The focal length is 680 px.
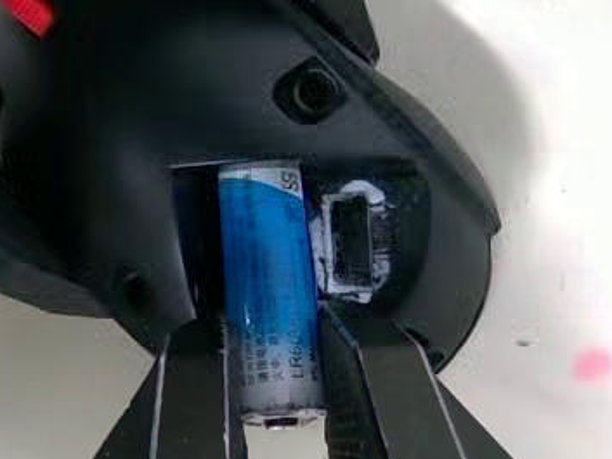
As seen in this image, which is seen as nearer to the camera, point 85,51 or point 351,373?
point 351,373

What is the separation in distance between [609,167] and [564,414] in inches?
1.59

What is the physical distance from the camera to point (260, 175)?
0.337 feet

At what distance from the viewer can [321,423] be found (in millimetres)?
118

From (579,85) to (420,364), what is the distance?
0.059 meters

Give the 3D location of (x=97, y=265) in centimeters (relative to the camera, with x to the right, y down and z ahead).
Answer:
(-3.5, 0.6, 10.8)

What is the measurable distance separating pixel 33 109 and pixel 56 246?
23 mm

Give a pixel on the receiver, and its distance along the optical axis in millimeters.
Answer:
(345, 241), 106 millimeters

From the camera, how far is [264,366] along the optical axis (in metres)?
0.092

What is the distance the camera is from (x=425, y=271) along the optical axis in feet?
0.347

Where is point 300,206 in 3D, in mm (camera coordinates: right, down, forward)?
(-1, -3, 104)

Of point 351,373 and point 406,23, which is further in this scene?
point 406,23

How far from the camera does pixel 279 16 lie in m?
0.099

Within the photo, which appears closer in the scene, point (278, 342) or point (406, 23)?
point (278, 342)

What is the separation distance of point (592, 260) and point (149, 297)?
2.79 inches

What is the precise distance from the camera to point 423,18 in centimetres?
11.9

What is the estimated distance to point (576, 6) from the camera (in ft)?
0.377

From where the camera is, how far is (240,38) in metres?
0.100

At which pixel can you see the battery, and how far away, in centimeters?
(267,302), 9.7 centimeters
